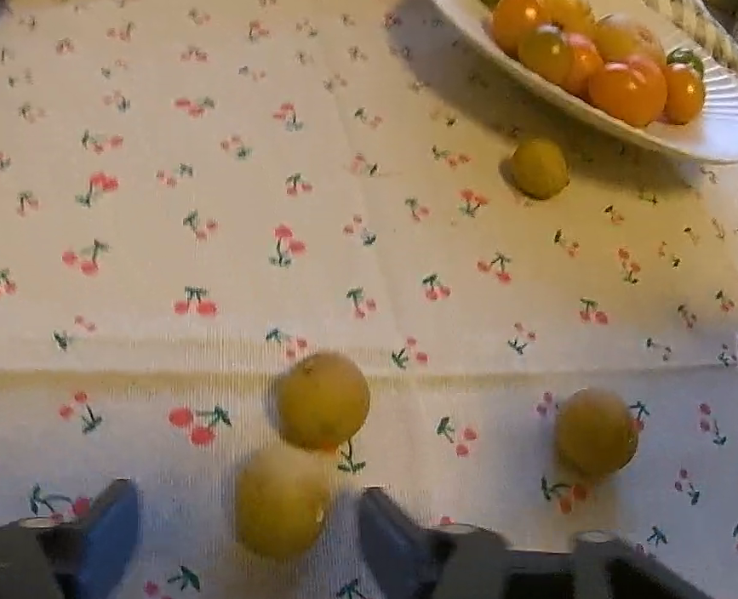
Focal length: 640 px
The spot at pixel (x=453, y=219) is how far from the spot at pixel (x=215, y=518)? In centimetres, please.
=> 15.3 cm
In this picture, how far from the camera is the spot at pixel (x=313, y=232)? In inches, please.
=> Close to 9.2 in.
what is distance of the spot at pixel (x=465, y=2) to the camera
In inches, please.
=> Somewhere near 13.0 in.
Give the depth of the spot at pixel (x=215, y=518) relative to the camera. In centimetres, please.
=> Roughly 16.1 cm.
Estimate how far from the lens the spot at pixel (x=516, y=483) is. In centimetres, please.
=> 19.0 cm or so.
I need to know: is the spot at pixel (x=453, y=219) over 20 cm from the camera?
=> yes
